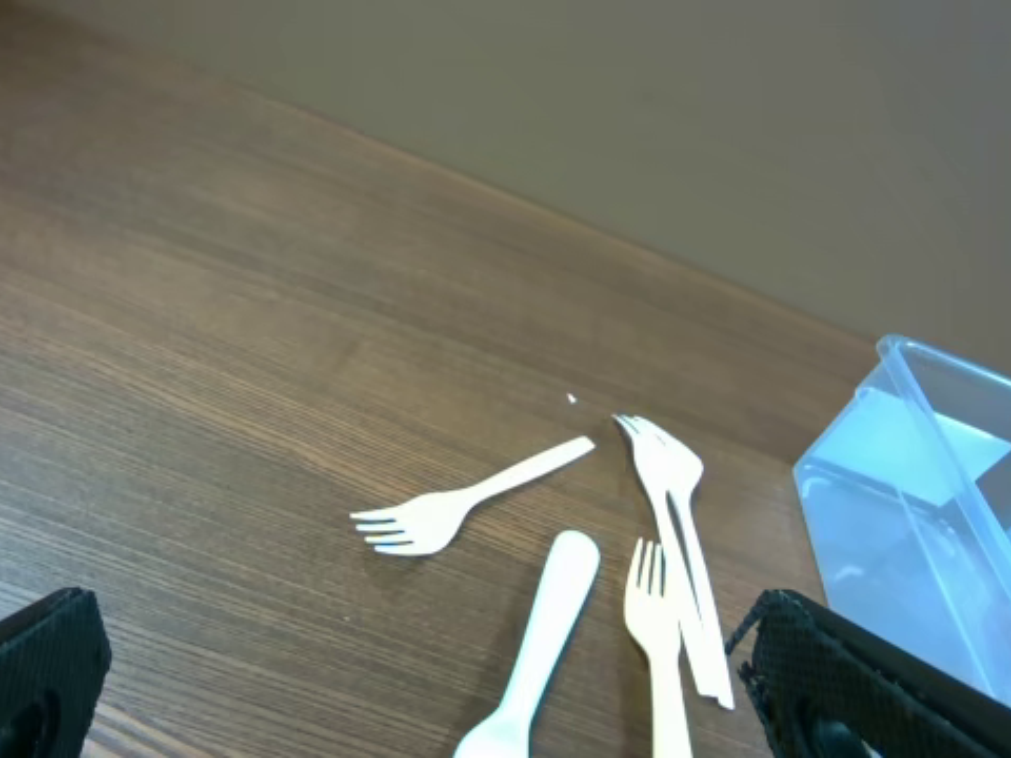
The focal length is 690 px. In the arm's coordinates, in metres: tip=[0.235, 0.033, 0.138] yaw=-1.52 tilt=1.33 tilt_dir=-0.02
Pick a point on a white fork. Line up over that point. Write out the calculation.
White fork: at (411, 529)
Where the gripper would land: below the image
Offset right in the image ≈ 0.038 m
Offset up in the image ≈ 0.131 m
Image right, in the arm's axes = (cos(yaw), sin(yaw)) = (cos(-1.52), sin(-1.52)) = (0.051, -0.999)
Image up, in the arm's axes = (-sin(yaw), cos(yaw)) = (0.999, 0.051)
Move = offset right * image right + offset up * image up = 0.038 * (0.051, -0.999) + 0.131 * (0.999, 0.051) = (0.133, -0.031) m
New position = tip + move = (0.235, 0.033) + (0.133, -0.031) = (0.368, 0.002) m
Length of the move = sqrt(0.133^2 + (-0.031)^2) = 0.137 m
Lined up before moving (within 0.02 m)? 0.137 >= 0.02, so no
